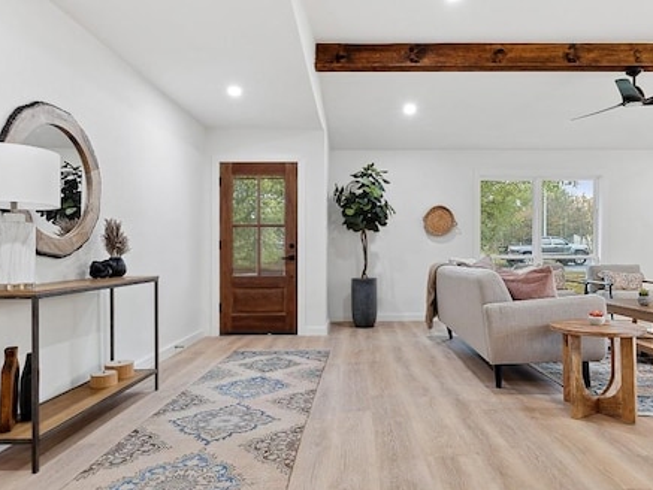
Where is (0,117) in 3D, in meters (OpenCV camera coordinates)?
(-1.58, -0.62, 2.57)

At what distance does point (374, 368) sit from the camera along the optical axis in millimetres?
4118

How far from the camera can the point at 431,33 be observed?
4.46m

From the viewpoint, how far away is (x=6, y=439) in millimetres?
2229

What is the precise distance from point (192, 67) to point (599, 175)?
18.8 feet

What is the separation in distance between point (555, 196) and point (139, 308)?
5.70m

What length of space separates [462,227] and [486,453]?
492 cm

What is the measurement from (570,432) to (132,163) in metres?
3.54

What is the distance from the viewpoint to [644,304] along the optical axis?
4319mm

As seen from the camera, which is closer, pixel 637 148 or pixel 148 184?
pixel 148 184

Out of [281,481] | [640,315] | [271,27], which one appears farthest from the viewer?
[640,315]

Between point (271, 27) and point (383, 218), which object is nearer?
point (271, 27)

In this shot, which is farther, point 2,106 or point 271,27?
point 271,27

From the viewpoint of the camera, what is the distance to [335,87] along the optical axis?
5.40m

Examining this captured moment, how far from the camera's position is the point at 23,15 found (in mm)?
2752

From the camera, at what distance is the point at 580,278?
6.93 meters

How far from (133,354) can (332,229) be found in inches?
135

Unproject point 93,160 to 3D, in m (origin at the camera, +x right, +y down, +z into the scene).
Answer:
(-1.50, -0.55, 3.37)

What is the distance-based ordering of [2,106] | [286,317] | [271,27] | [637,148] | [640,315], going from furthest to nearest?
[637,148] > [286,317] > [640,315] > [271,27] > [2,106]

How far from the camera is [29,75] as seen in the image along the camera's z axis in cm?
279

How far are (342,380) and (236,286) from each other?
96.1 inches

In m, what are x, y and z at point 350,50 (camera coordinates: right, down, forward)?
(0.24, -1.85, 4.77)

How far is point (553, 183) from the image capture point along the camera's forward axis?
700 centimetres
